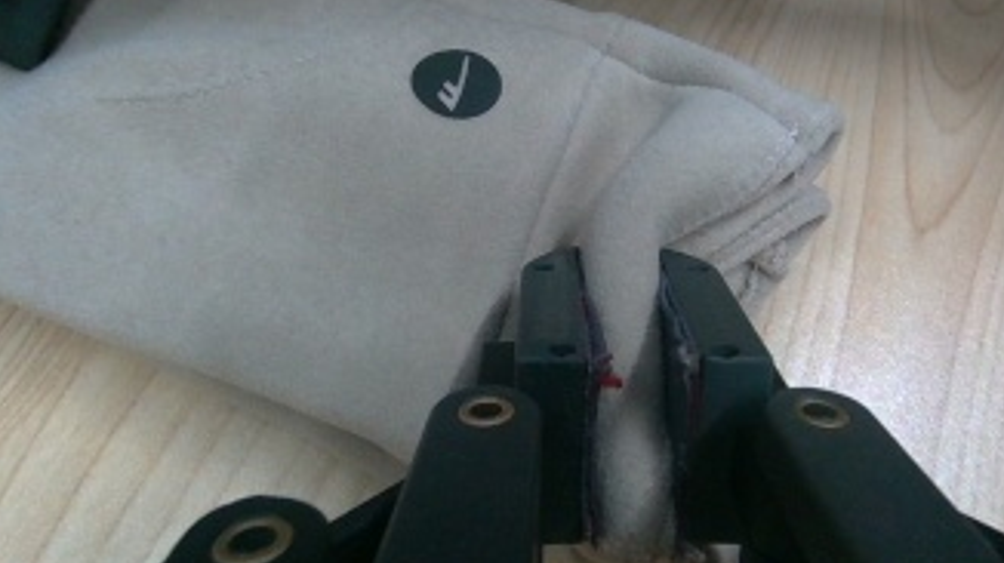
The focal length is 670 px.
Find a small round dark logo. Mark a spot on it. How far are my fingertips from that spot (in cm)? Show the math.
Where the fingertips would meet: at (608, 330), depth: about 11.4 cm
Small round dark logo: at (454, 78), depth: about 14.1 cm
Ahead = object depth - fingertip depth = 14.1 - 11.4 = 2.7 cm
Right of the fingertips: about -3.0 cm
Down from the fingertips: about -5.2 cm
Total distance = sqrt(ahead^2 + right^2 + down^2) = sqrt(2.7^2 + (-3.0)^2 + (-5.2)^2) = 6.6 cm
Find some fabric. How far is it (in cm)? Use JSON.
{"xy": [254, 195], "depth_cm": 11.9}
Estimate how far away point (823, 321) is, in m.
0.126
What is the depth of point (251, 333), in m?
0.104
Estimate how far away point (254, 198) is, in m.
0.119
